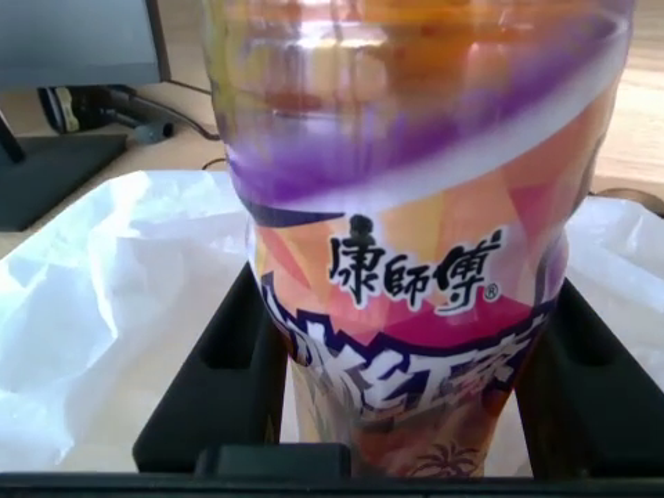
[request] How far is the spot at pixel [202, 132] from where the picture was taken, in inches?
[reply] It's 21 inches away.
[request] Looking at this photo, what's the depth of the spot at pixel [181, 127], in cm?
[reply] 56 centimetres.
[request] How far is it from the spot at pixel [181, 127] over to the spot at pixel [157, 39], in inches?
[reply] The distance is about 8 inches.
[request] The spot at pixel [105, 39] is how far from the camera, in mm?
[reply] About 359 millimetres from the camera.
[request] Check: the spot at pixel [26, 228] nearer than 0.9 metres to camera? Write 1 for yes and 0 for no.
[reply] 1
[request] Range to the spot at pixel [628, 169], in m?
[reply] About 0.36 metres.
